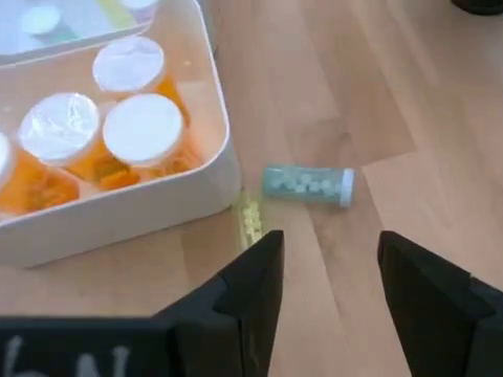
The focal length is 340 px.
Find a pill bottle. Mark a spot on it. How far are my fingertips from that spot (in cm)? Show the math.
Where the fingertips would meet: at (333, 247), depth: about 10.9 cm
Pill bottle: at (60, 134), depth: about 18.9 cm
Ahead = object depth - fingertip depth = 18.9 - 10.9 = 8.0 cm
Right of the fingertips: about -14.6 cm
Down from the fingertips: about -4.9 cm
Total distance = sqrt(ahead^2 + right^2 + down^2) = sqrt(8.0^2 + (-14.6)^2 + (-4.9)^2) = 17.4 cm
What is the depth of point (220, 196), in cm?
22.4
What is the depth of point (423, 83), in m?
0.284
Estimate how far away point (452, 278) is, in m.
0.074
